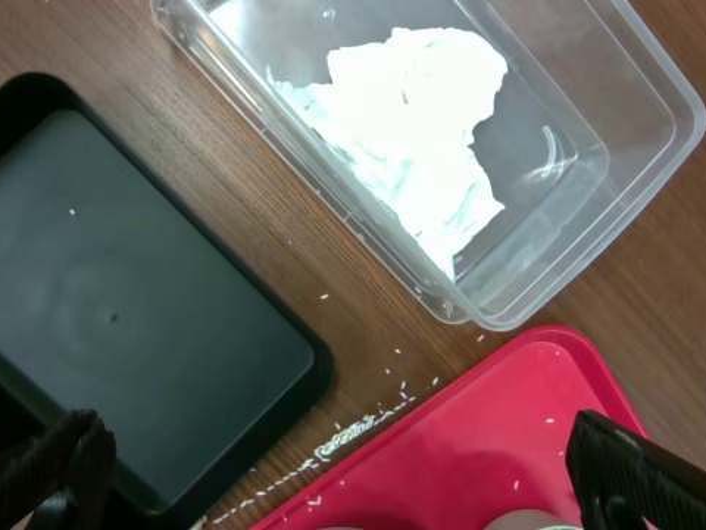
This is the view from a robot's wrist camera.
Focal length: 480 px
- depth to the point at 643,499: 7.3 cm
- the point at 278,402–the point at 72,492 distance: 26.7 cm
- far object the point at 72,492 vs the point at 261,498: the point at 261,498
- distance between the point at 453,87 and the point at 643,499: 31.8 cm
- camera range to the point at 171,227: 32.8 cm
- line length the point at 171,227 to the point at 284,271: 8.4 cm
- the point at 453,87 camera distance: 34.5 cm
